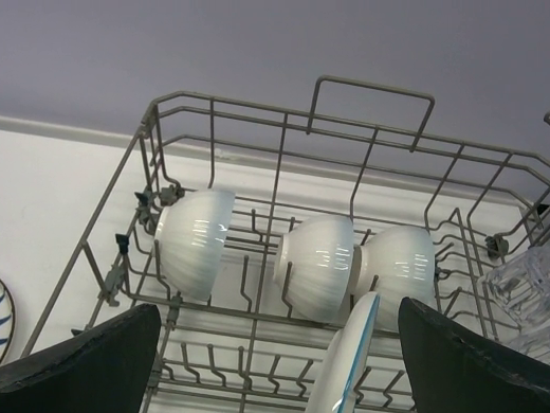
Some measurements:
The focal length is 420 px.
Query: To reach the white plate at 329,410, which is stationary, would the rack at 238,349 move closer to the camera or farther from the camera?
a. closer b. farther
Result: a.
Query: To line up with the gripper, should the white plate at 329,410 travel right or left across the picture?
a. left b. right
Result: a.
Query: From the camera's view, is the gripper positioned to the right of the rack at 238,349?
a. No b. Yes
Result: b.
